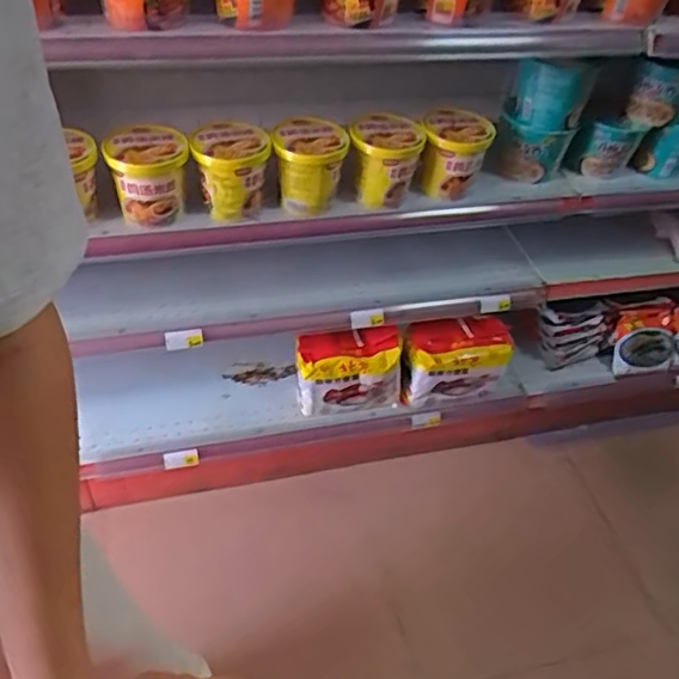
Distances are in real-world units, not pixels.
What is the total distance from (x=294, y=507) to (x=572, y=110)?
98.1 cm

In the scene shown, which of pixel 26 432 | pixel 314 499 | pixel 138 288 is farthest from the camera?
pixel 314 499

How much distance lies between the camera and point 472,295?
1284 mm

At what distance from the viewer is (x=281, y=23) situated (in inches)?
31.87

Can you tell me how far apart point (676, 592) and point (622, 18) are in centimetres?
97.9

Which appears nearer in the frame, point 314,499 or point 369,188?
point 369,188

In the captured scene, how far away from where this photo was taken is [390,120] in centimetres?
103.2

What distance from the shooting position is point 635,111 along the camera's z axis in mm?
1100

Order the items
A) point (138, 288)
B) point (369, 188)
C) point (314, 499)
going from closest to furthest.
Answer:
point (369, 188), point (138, 288), point (314, 499)

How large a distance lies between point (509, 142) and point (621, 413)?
0.68 metres

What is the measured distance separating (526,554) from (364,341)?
23.13 inches

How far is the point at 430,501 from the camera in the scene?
1523 mm

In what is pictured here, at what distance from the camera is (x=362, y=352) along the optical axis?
1246 mm

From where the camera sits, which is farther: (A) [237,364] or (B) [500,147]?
(A) [237,364]

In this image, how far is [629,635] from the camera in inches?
49.86

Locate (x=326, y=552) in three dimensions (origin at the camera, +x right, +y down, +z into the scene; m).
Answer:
(-0.027, 0.458, 1.454)

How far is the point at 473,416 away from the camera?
1.36 meters

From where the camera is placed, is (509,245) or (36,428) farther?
(509,245)

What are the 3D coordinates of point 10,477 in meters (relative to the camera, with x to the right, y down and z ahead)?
(-0.164, 0.069, 0.337)

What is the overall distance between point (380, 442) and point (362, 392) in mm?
117

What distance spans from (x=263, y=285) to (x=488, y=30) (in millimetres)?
546

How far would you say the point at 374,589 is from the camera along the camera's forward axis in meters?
1.39

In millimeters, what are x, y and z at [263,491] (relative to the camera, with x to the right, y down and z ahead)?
(-171, 343, 1524)
